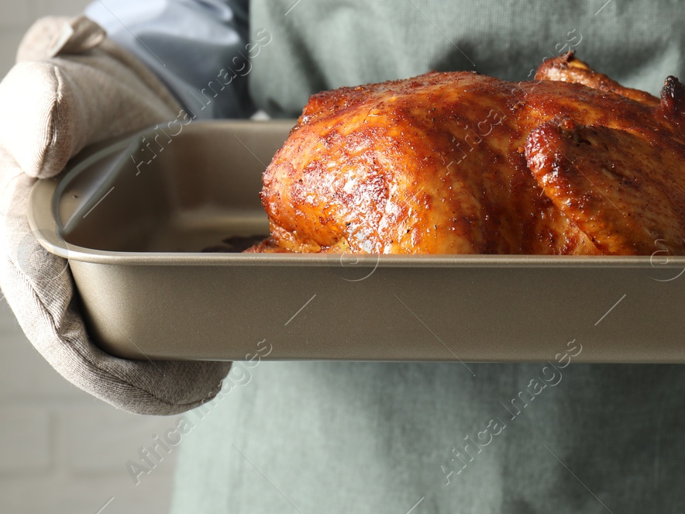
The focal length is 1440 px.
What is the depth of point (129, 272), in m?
0.547
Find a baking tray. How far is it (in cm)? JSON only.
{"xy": [483, 300], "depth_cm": 55.0}
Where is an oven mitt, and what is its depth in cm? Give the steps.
Pixel: (41, 143)
Opposite edges: (41, 21), (111, 404)
Apparent span = √((111 - 41)² + (404 - 21)²) = 389 px
Actual span ≈ 17.2 cm
Depth = focal length × actual span / apparent span = 1440 × 17.2 / 389 = 63.7 cm
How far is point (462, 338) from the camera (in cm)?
55.6
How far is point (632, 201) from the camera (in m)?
0.607
